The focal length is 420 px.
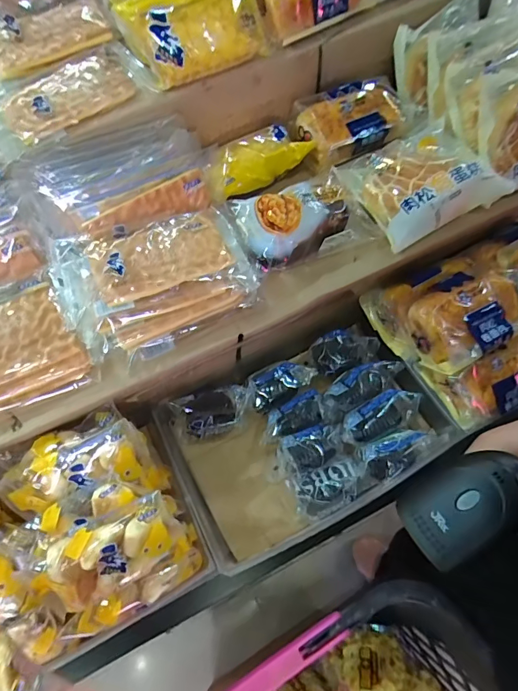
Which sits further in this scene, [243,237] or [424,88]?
[424,88]

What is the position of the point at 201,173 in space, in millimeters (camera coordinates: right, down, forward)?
(-57, -171, 418)

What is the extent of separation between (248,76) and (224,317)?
0.27 meters

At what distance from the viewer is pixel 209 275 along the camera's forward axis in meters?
0.38

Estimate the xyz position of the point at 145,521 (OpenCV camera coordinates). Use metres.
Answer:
(-0.098, 0.153, 0.365)

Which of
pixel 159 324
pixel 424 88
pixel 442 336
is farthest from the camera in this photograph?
pixel 424 88

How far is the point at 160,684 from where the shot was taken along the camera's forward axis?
1278 mm

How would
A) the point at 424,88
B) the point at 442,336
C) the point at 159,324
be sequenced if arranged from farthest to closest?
the point at 424,88
the point at 442,336
the point at 159,324

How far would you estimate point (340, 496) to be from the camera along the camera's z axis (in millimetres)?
465

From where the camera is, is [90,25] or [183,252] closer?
[183,252]

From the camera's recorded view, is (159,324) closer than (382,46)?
Yes

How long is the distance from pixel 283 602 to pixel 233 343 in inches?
44.77

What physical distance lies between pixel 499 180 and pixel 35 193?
17.96 inches

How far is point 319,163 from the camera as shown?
49.8 centimetres

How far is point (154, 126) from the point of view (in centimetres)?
42.3

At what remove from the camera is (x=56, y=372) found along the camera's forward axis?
1.252 feet

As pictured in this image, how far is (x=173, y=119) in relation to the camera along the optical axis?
1.380 ft

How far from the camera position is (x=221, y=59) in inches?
17.11

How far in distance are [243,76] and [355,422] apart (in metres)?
0.40

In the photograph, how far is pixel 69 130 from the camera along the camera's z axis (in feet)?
1.35

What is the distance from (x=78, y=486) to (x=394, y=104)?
21.35 inches

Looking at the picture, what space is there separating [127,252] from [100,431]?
0.554 feet

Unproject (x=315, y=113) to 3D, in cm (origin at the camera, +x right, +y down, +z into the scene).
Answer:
(6.5, -26.8, 48.7)
